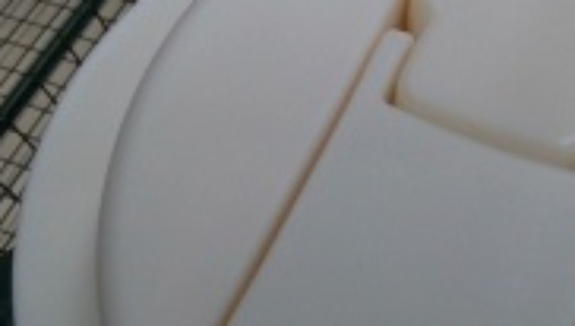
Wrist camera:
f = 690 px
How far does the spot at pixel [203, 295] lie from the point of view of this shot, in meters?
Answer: Somewhere near 0.059 m.
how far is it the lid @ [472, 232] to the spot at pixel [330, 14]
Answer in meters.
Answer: I get 0.027 m.
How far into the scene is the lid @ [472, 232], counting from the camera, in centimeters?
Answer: Somewhere near 5.7 cm.
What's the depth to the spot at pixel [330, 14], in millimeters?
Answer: Around 70 mm.
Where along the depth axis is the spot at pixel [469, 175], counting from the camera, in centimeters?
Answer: I'd estimate 5.9 cm.
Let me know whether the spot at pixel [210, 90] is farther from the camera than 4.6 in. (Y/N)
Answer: N
